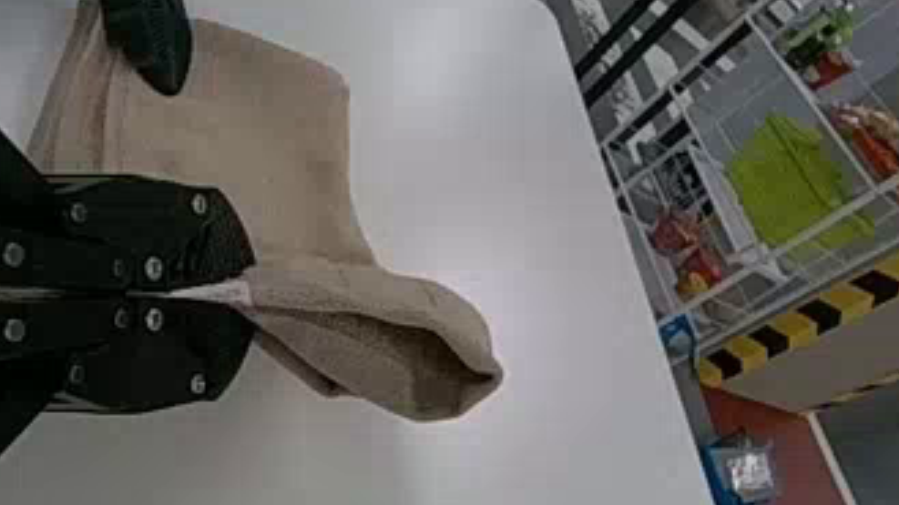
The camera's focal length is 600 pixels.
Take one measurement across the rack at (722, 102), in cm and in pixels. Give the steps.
Real span ≈ 75.0 cm
Edges: (746, 14), (880, 255)
Span in the image = √((880 − 746)² + (255 − 14)²) = 276 px
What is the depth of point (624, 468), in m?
0.452
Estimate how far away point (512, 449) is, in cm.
39.5
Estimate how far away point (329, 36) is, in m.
0.532
